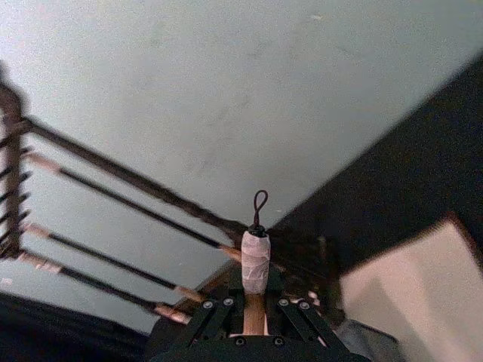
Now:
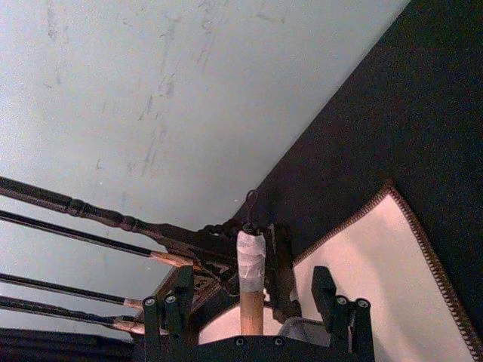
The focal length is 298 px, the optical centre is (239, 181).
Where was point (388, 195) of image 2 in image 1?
[449, 224]
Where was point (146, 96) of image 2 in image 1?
[221, 106]
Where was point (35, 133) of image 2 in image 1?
[114, 125]
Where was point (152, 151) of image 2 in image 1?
[214, 154]
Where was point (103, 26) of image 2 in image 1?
[200, 42]
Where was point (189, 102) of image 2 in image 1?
[258, 116]
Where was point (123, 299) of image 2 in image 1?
[173, 285]
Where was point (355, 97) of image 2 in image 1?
[418, 131]
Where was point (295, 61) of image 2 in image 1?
[363, 91]
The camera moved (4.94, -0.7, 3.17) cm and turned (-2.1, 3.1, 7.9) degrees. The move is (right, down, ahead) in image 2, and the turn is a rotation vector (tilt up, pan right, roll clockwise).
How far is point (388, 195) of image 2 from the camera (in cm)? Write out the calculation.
Match in image 1: (449, 224)
Lens distortion: small
With the camera's turn undone = (449, 224) rotated by (2.1, -3.1, -7.9) degrees = (428, 185)
Parallax in x = 428 - 388 = 40 px
Pixels from centre = 428 - 239 = 189 px
Depth = (focal length * move right - pixels from centre * move ahead) / parallax = (298 * 4.94 - 189 * 3.17) / 40 = (1472.12 - 599.13) / 40 = 872.99 / 40 = 21.8 cm
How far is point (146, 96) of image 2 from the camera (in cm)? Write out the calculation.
Match in image 1: (221, 106)
Lens distortion: small
With the camera's turn undone = (221, 106) rotated by (2.1, -3.1, -7.9) degrees = (193, 98)
Parallax in x = 193 - 146 = 47 px
Pixels from centre = 193 - 239 = -46 px
Depth = (focal length * move right - pixels from centre * move ahead) / parallax = (298 * 4.94 - (-46) * 3.17) / 47 = (1472.12 - (-145.82)) / 47 = 1617.94 / 47 = 34.4 cm
